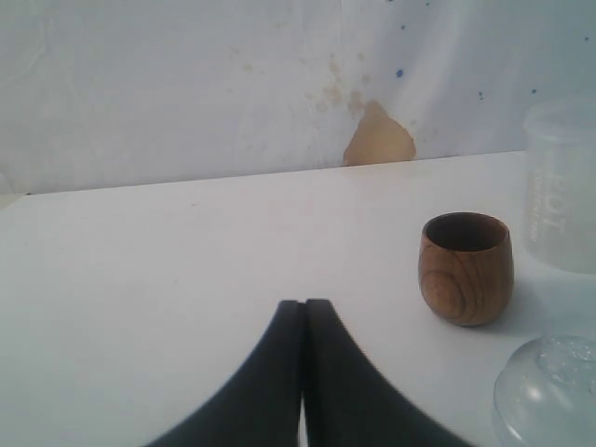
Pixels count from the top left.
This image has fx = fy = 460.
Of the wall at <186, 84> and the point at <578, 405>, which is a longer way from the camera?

the wall at <186, 84>

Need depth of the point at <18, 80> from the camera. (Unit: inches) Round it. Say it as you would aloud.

twenty-eight inches

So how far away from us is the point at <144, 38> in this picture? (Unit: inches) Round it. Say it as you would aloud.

twenty-six inches

